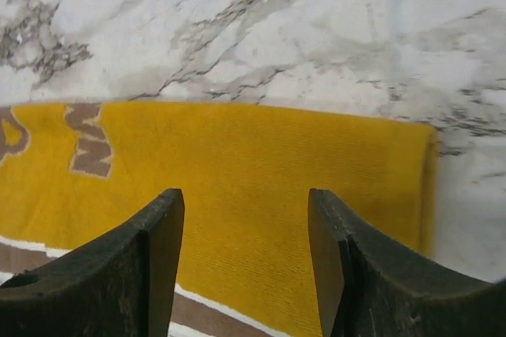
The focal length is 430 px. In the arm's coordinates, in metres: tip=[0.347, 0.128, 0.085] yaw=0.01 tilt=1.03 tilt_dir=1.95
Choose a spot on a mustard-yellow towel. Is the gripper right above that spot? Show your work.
Mustard-yellow towel: at (34, 173)
Where the gripper would land: (327, 187)
Gap right in the picture ≈ -0.227 m
Gap up in the picture ≈ 0.007 m
Picture right, in the arm's axes = (cos(yaw), sin(yaw)) = (cos(0.01), sin(0.01)) = (1.000, 0.010)
Picture up, in the arm's axes = (-sin(yaw), cos(yaw)) = (-0.010, 1.000)
Move = gap right × picture right + gap up × picture up = -0.227 × (1.000, 0.010) + 0.007 × (-0.010, 1.000) = (-0.227, 0.005) m
Goal = tip + move = (0.347, 0.128) + (-0.227, 0.005) = (0.120, 0.133) m
Length of the move = √((-0.227)² + 0.005²) = 0.227 m
Lined up (within 0.02 m)? 0.227 ≥ 0.02, so no
